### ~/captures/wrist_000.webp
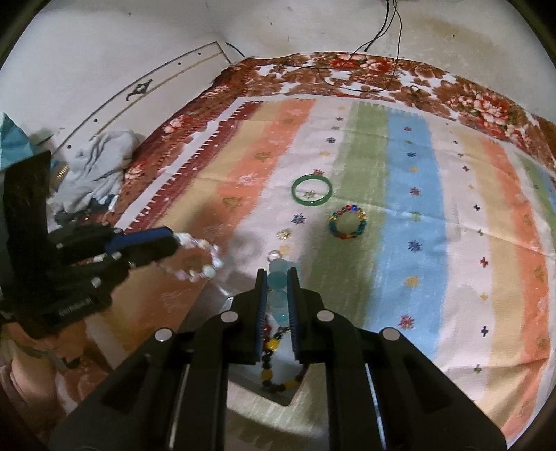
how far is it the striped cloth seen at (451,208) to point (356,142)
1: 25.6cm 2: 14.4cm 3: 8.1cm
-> 1
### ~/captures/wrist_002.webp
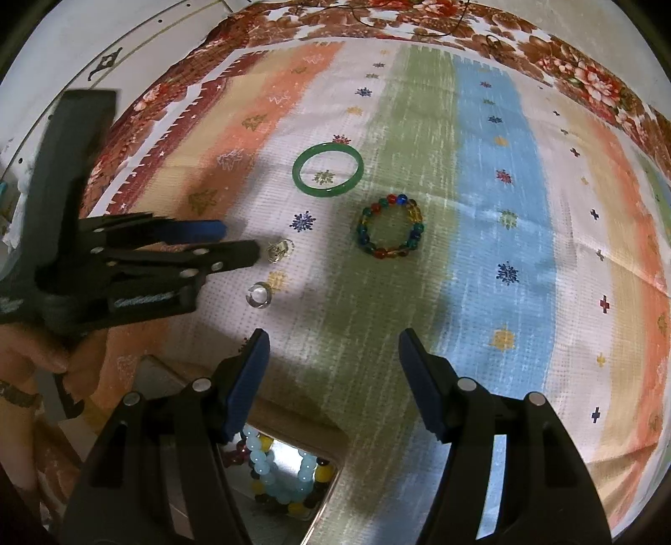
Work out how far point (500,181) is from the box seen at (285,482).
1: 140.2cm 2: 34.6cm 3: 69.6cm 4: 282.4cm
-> 2
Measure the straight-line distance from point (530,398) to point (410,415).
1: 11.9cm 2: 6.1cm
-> 1
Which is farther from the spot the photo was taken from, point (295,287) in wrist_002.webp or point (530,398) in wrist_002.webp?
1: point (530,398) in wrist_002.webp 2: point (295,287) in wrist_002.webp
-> 2
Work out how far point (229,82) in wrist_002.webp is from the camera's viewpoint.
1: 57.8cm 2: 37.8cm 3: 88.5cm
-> 2
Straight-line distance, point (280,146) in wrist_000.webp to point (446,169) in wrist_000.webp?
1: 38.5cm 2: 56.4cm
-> 1
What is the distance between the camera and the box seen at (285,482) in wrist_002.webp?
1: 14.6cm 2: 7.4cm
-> 1
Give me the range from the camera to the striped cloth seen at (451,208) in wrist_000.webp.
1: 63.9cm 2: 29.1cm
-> 2
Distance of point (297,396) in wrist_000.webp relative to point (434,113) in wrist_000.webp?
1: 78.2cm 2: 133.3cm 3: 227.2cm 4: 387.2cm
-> 1
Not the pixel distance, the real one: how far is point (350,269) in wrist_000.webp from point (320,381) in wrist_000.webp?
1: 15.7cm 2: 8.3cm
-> 1
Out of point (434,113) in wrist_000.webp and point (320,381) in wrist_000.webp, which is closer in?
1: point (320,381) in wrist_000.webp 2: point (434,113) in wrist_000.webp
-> 1
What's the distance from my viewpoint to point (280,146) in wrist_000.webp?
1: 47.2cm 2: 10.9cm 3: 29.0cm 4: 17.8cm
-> 1
